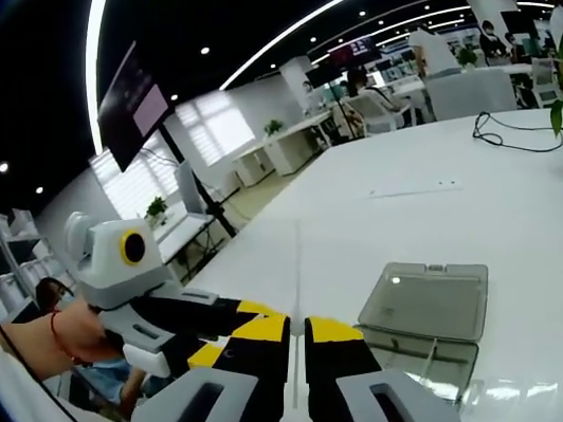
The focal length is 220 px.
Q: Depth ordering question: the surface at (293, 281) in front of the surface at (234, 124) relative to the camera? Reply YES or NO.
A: YES
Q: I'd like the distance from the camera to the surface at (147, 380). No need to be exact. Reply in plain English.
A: Measured from the camera, the surface at (147, 380) is 0.6 metres away.
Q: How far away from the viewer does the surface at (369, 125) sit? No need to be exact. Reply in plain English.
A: The z-distance from the camera to the surface at (369, 125) is 2.0 metres.
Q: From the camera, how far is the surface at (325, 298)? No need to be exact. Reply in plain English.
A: From the lens, the surface at (325, 298) is about 0.4 metres away.
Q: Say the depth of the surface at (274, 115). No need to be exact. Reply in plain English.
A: The z-distance from the camera to the surface at (274, 115) is 6.2 metres.
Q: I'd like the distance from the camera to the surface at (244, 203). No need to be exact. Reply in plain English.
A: The surface at (244, 203) is at a depth of 4.2 metres.
